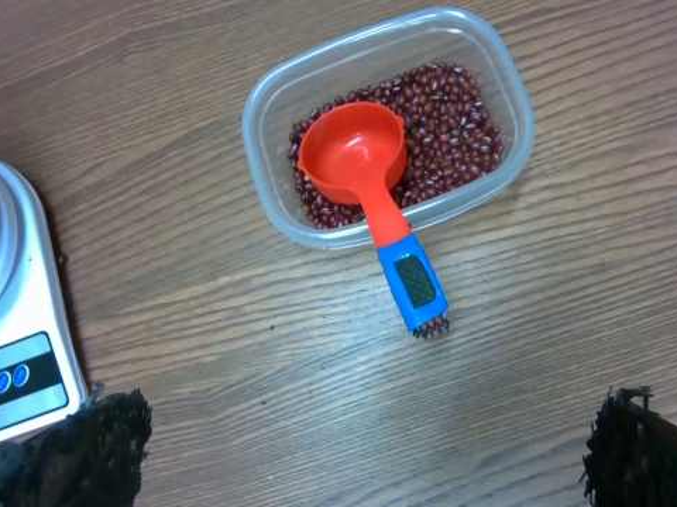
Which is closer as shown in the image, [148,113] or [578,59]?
[578,59]

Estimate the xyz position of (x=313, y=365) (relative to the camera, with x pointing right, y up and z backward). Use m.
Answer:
(-0.016, -0.077, -0.317)

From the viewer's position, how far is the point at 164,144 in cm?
36.5

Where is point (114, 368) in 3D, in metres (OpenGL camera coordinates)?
(-0.161, -0.083, -0.345)

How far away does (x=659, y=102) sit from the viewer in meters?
0.296

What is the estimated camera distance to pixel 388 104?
300 mm

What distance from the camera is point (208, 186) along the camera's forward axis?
35.3 centimetres

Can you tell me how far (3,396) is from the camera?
1.113 ft

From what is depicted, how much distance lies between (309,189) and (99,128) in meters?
0.194

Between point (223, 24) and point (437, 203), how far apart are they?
24.8 centimetres

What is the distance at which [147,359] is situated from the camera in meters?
0.341

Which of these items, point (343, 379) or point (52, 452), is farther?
point (343, 379)

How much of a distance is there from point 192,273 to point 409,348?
16.6 centimetres

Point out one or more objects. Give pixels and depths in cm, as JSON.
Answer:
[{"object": "red scoop", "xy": [357, 155], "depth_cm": 29.9}]

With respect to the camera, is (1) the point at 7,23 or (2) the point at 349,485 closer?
(2) the point at 349,485

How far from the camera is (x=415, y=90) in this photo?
29.5 centimetres

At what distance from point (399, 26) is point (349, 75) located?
0.141ft

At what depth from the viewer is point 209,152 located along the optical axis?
14.04 inches
